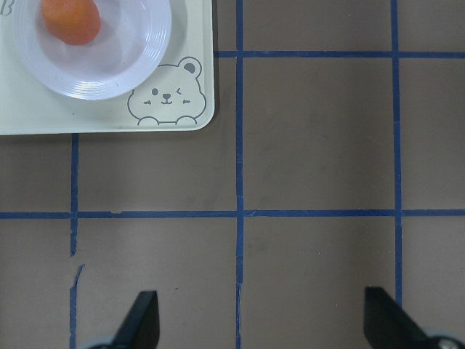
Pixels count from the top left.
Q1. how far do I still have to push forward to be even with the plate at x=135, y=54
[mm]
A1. 365mm.

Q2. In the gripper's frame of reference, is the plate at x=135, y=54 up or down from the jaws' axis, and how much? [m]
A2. Up: 0.196m.

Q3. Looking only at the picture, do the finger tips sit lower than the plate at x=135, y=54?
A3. Yes.

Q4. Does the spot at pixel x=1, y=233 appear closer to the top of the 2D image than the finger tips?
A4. Yes.

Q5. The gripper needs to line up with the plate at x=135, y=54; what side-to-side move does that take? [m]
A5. Left: 0.159m.

